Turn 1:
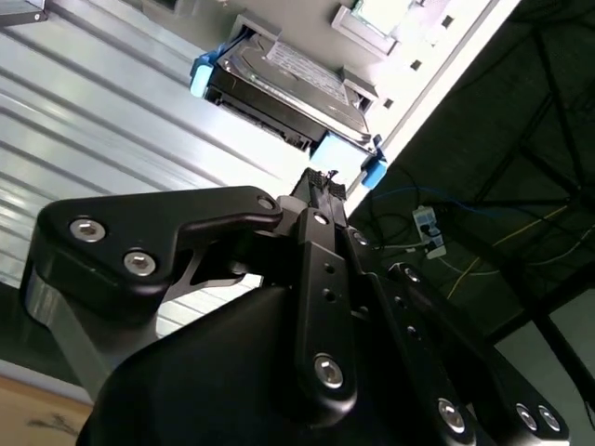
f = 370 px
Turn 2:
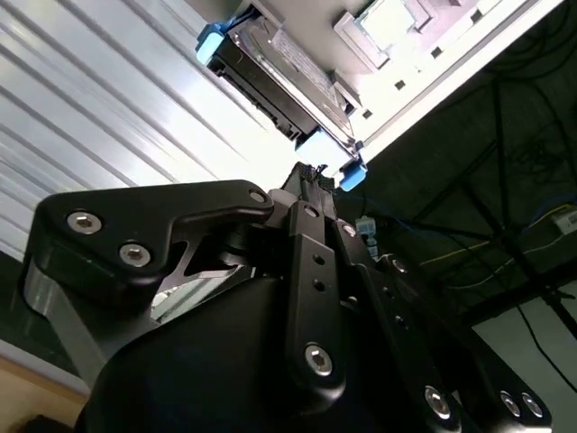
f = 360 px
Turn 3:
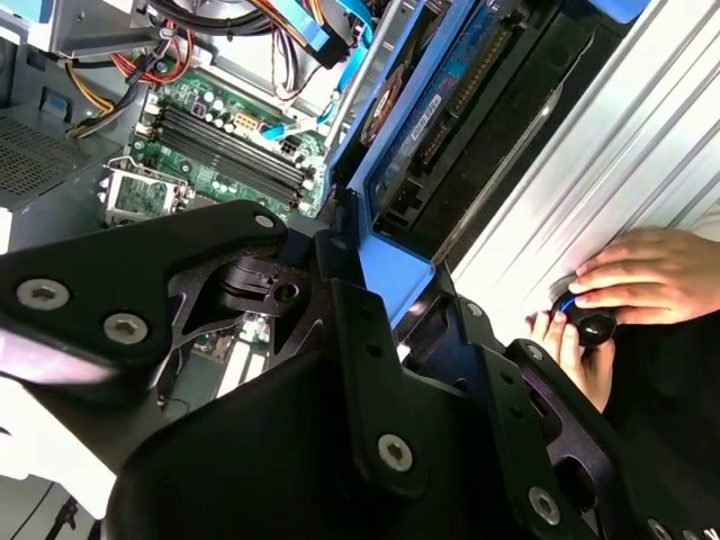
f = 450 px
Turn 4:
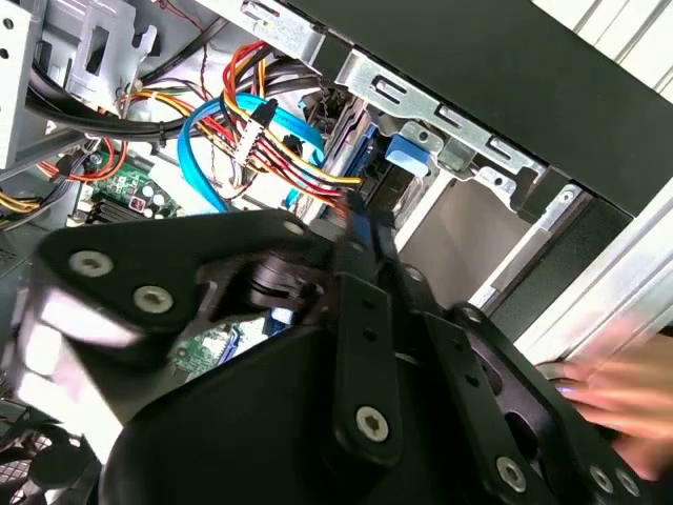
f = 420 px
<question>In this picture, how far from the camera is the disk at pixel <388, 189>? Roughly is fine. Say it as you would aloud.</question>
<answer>Seventeen centimetres.</answer>
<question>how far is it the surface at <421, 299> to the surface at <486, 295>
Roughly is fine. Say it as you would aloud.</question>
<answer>Eight centimetres.</answer>
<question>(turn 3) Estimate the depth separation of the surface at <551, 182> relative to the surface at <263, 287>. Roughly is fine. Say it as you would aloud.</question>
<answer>Thirty-three centimetres.</answer>
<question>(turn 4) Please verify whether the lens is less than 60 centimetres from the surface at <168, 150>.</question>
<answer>Yes.</answer>
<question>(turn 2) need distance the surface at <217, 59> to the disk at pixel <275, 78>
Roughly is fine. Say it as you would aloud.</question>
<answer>Three centimetres.</answer>
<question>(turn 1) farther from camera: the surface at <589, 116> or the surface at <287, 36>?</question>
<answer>The surface at <589, 116>.</answer>
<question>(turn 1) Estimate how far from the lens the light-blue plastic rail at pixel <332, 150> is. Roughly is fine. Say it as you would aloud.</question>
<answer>Twenty centimetres.</answer>
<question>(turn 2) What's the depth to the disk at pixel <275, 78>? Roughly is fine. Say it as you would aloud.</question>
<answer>Nineteen centimetres.</answer>
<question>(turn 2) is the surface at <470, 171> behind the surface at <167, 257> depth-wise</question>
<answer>Yes.</answer>
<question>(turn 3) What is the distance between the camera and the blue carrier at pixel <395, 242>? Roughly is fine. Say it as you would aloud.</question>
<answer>Fourteen centimetres.</answer>
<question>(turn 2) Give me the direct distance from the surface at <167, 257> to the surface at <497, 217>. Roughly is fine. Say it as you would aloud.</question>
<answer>One hundred fifty centimetres.</answer>
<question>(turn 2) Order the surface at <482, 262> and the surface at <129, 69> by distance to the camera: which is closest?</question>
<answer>The surface at <129, 69>.</answer>
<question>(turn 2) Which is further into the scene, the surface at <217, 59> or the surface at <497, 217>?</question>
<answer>The surface at <497, 217>.</answer>
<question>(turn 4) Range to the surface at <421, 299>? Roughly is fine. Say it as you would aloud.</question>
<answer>Eleven centimetres.</answer>
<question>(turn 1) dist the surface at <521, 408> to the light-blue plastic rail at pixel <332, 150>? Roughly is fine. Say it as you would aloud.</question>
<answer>Fifteen centimetres.</answer>
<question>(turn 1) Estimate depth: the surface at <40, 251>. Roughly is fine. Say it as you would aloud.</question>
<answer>Seven centimetres.</answer>
